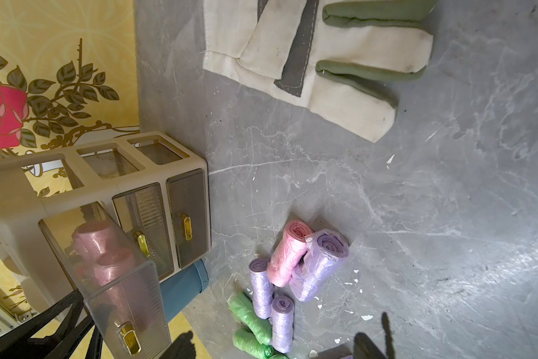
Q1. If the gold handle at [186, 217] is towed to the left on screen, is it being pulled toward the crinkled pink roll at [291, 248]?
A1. no

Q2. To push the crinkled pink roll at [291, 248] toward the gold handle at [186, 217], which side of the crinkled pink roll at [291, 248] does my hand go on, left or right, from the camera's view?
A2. right

